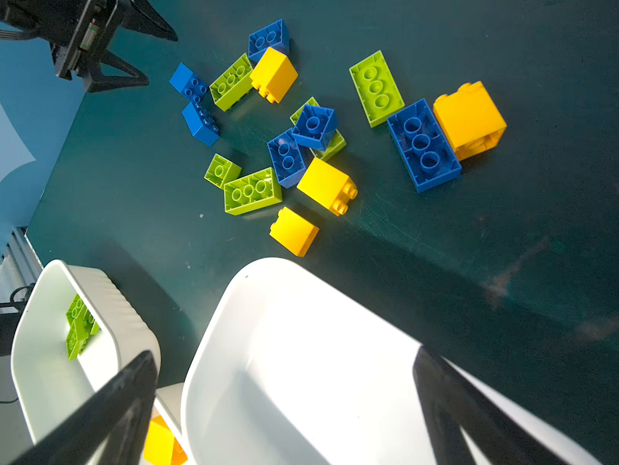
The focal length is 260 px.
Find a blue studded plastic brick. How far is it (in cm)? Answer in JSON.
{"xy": [273, 36], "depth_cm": 31.8}
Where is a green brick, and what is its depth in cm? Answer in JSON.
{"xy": [376, 88], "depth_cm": 24.8}
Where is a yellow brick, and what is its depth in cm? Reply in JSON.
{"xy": [325, 183], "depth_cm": 23.1}
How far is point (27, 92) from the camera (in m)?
0.550
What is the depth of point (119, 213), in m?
0.433
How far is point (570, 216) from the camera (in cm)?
17.4
